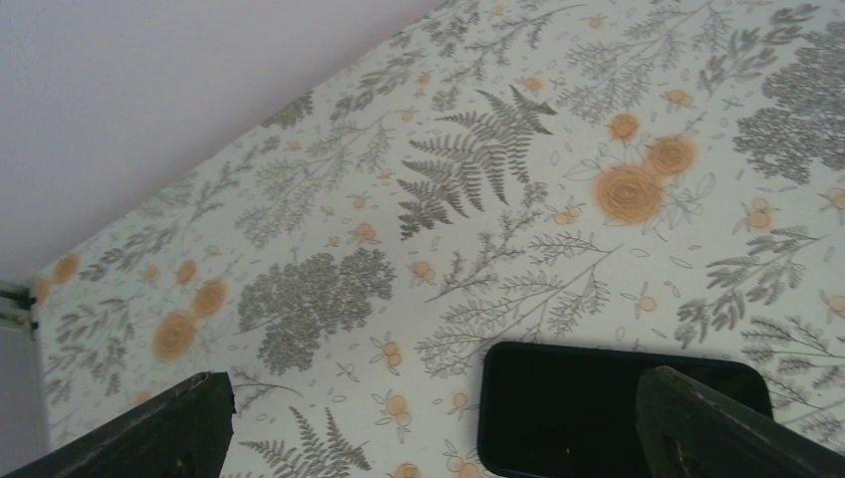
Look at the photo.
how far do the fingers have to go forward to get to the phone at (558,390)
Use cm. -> 11.9 centimetres
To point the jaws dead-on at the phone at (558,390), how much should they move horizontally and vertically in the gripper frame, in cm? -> 7.5 centimetres right / 11.5 centimetres down
